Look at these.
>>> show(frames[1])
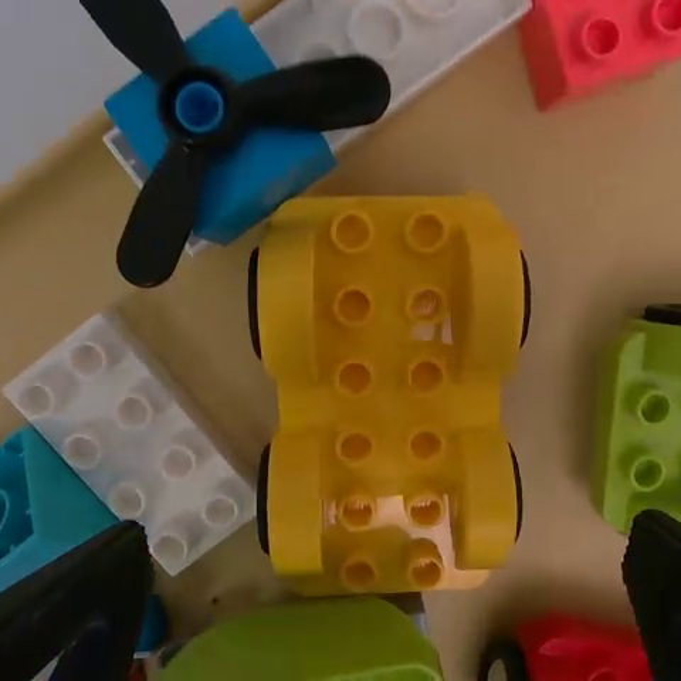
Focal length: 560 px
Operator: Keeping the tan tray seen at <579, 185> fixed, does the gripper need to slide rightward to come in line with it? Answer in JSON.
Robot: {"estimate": true}
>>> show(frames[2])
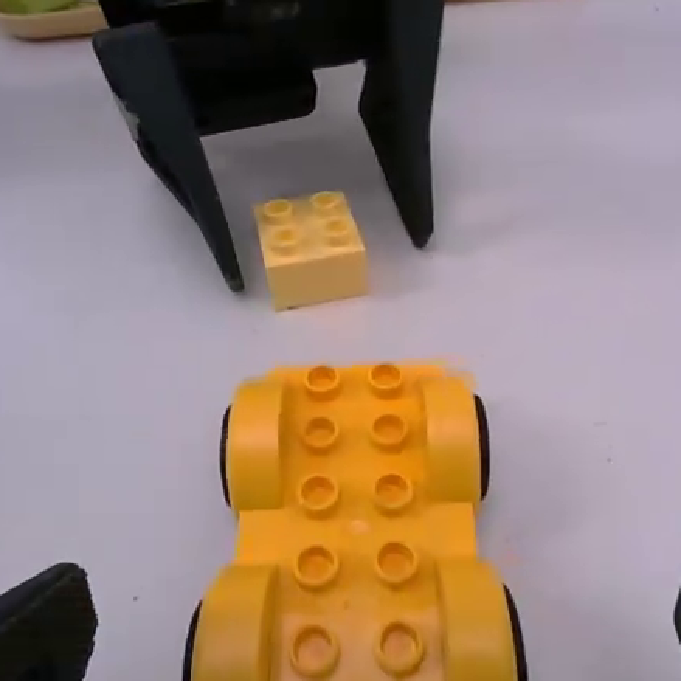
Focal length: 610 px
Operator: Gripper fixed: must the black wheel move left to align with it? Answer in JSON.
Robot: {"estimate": true}
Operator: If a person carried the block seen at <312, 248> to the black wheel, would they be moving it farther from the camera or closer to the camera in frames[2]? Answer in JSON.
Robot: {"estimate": "closer"}
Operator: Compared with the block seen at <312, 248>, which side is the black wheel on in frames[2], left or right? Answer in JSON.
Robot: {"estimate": "right"}
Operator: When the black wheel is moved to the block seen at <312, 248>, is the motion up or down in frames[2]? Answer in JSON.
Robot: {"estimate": "up"}
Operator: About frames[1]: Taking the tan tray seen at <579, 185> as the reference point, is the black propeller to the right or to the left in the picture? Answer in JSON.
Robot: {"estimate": "left"}
